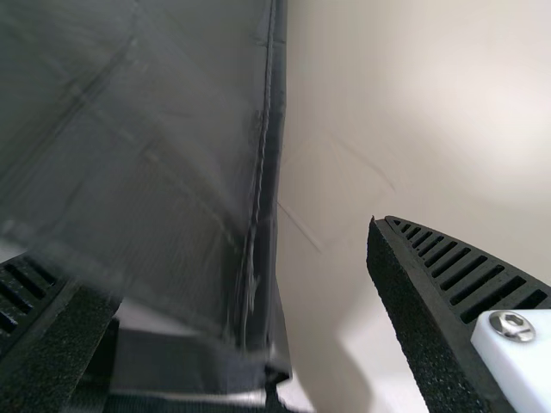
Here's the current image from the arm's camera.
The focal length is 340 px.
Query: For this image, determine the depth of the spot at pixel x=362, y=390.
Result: 14.9 centimeters
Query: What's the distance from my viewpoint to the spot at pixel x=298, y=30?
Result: 24.9 centimeters
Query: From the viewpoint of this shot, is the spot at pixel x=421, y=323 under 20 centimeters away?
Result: yep
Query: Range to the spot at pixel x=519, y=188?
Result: 14.2 centimeters
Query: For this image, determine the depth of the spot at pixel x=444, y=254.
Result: 9.0 centimeters
